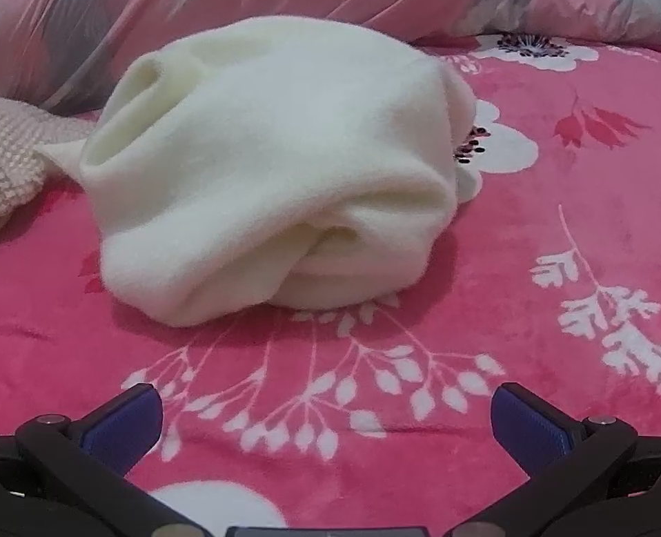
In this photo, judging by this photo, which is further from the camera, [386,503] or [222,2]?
[222,2]

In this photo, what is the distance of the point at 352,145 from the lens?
0.870 feet

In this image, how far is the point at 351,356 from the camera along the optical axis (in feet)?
0.94

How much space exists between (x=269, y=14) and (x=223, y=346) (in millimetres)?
534

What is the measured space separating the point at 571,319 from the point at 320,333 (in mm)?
150

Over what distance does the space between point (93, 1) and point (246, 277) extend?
0.56 m

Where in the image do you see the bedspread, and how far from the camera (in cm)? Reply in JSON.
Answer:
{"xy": [540, 344], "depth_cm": 27.1}

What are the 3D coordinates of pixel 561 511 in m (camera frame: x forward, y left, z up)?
(0.064, -0.034, -0.035)

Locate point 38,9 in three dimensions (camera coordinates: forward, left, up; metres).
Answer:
(0.569, 0.405, 0.358)

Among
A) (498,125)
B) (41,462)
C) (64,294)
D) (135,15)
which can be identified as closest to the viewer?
(41,462)

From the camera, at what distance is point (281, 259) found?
0.29 m

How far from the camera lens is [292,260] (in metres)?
0.29

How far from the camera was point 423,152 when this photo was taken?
11.35 inches

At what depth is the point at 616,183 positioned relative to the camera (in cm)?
41.5

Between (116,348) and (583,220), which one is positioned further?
(583,220)

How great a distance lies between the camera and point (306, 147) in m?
0.27

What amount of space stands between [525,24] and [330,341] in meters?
0.74

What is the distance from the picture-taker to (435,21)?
724 mm
